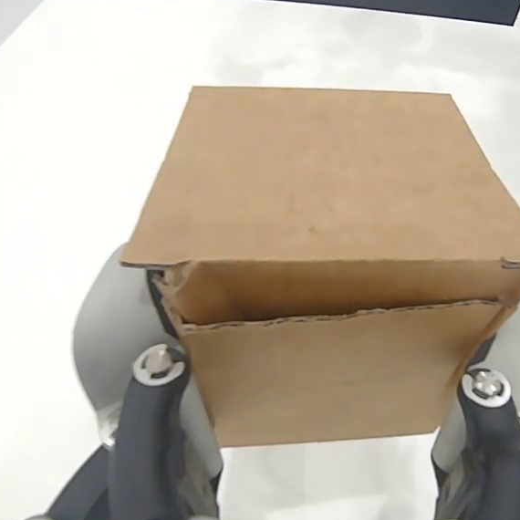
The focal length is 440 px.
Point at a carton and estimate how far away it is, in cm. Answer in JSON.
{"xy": [322, 190], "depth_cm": 10.1}
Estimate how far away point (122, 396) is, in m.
0.086
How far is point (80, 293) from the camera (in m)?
0.286
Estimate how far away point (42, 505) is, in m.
0.218
